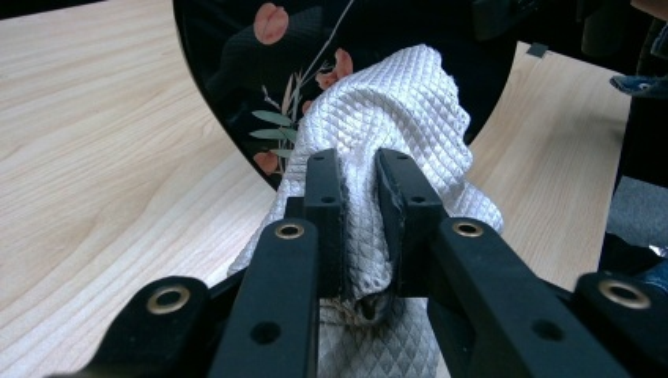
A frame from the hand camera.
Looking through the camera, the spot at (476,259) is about 6.4 cm away.
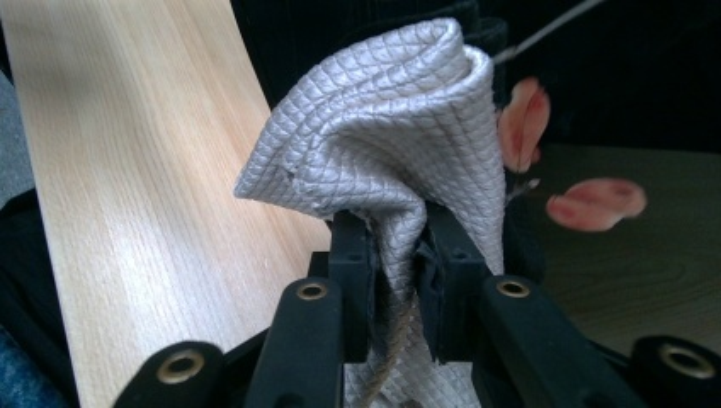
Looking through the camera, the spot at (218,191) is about 16.5 cm away.
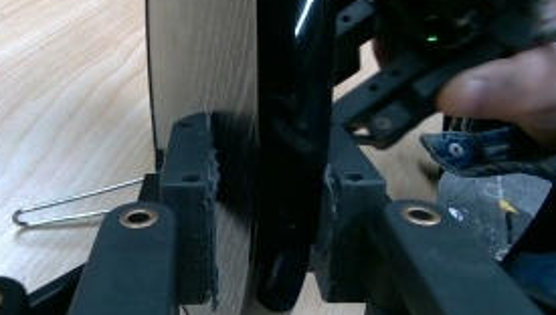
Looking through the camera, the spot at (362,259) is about 8.7 cm away.
